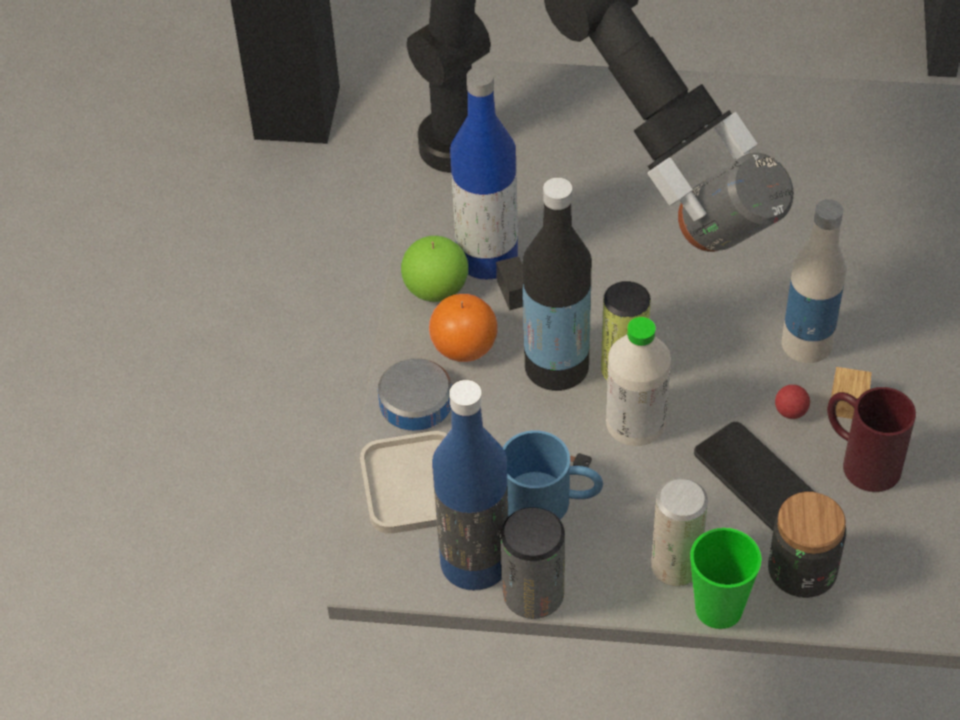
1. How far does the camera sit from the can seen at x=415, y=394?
Roughly 219 centimeters.
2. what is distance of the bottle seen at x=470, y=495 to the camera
Roughly 193 centimeters.
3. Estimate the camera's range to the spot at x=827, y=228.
Roughly 209 centimeters.
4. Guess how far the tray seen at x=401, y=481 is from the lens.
Roughly 216 centimeters.
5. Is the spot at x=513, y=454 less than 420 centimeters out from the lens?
Yes.
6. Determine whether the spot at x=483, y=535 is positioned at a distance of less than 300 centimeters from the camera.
Yes.
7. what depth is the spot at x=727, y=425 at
Roughly 218 centimeters.
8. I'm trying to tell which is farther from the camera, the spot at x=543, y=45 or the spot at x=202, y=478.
The spot at x=543, y=45.
